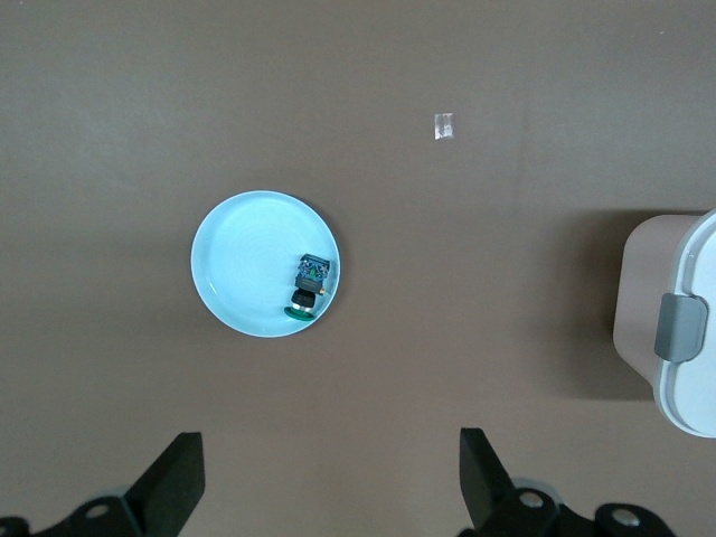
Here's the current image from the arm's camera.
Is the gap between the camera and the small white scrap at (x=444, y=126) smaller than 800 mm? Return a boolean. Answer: true
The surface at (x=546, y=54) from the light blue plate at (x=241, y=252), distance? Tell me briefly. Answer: Approximately 433 mm.
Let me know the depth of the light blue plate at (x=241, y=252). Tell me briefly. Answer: The camera is 546 mm from the light blue plate at (x=241, y=252).
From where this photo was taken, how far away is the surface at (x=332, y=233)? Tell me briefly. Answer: I'd estimate 543 mm.
